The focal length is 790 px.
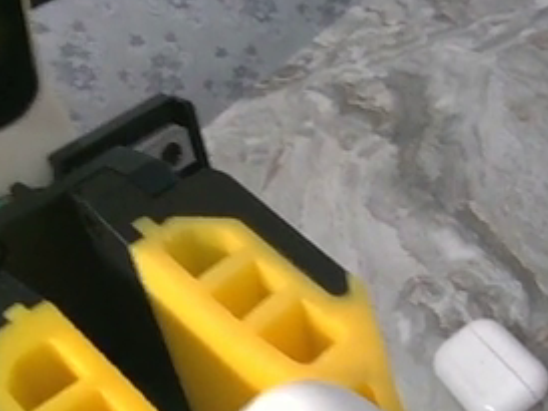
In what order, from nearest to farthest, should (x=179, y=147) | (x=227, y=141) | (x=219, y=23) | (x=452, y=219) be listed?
1. (x=179, y=147)
2. (x=452, y=219)
3. (x=227, y=141)
4. (x=219, y=23)

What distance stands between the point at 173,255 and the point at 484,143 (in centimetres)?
44.4

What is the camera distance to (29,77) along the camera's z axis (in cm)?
13.4

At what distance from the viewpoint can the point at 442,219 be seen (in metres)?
0.524

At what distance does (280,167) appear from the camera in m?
0.642

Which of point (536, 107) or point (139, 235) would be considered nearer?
point (139, 235)

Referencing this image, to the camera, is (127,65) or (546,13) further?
(127,65)

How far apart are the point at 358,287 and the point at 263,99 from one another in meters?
0.590

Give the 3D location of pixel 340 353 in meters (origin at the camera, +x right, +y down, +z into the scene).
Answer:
(0.010, 0.024, 0.124)

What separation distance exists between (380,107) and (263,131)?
106 mm

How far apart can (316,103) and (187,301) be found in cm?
55.4

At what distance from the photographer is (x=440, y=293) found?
1.595ft

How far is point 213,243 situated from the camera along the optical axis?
0.141 metres

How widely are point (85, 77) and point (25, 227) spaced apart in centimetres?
61.5

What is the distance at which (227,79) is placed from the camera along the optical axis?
79.8cm

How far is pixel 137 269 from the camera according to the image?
13.9 cm

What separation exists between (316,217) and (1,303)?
0.459 m

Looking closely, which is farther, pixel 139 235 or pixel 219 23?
pixel 219 23

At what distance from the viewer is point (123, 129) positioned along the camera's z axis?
0.172 meters

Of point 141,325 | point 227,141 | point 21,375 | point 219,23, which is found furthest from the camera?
point 219,23

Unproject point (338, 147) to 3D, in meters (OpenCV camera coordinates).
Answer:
(0.048, -0.044, 0.623)

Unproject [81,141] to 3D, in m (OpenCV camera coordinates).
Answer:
(-0.041, -0.014, 0.168)

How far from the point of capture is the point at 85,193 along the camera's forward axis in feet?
0.487
